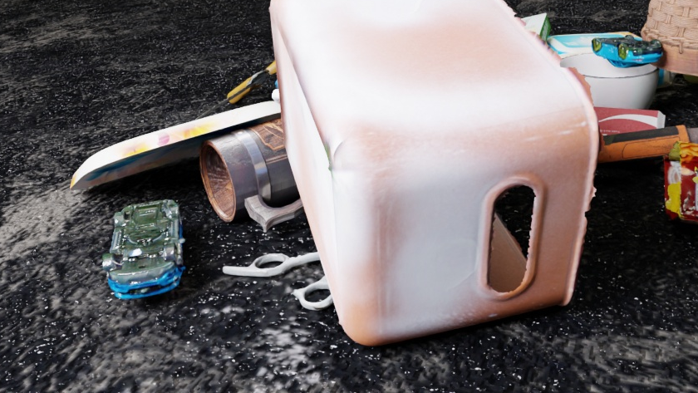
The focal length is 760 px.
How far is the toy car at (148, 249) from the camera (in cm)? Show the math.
Edges: (143, 202), (143, 297)
Actual size ≈ 7.1 cm
Size in pixels = 297 - 202 = 95 px
Distance from the camera = focal length * actual size / size in pixels = 760 * 7.1 / 95 = 56.8 cm
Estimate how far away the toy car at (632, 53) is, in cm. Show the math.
Edges: (593, 53), (663, 48)
Actual size ≈ 7.7 cm
Size in pixels = sqrt((663 - 593)^2 + (53 - 48)^2) = 70 px
Distance from the camera = focal length * actual size / size in pixels = 760 * 7.7 / 70 = 83.6 cm
